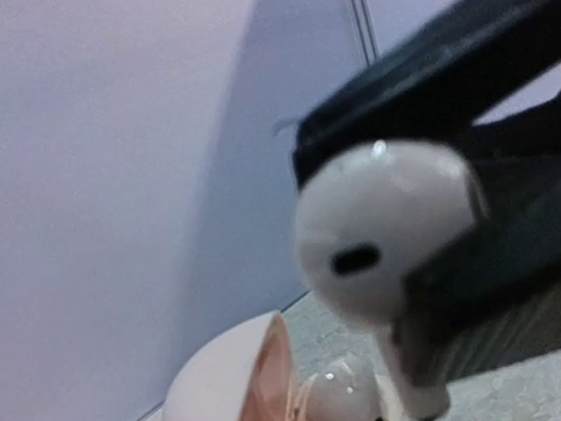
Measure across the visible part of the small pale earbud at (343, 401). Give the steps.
True span ≈ 1.3 cm
Edge pixels: (307, 409), (379, 395)
Apparent span = √((379 - 307)² + (409 - 395)²) = 73 px
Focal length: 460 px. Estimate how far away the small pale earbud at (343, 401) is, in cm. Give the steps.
Depth = focal length × true span / apparent span = 460 × 1.3 / 73 = 8.2 cm
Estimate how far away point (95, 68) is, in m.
0.540
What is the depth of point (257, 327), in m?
0.080
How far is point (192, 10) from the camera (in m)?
0.631
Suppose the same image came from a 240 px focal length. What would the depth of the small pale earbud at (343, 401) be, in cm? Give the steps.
Depth = focal length × true span / apparent span = 240 × 1.3 / 73 = 4.3 cm
